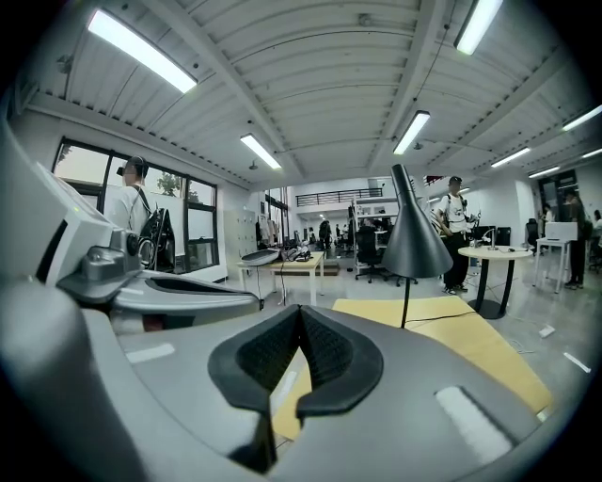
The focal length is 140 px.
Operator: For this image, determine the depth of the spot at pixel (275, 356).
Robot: 7.5cm
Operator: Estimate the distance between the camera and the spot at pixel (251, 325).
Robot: 7.0cm
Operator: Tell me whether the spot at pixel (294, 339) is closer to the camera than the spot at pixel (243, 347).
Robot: no
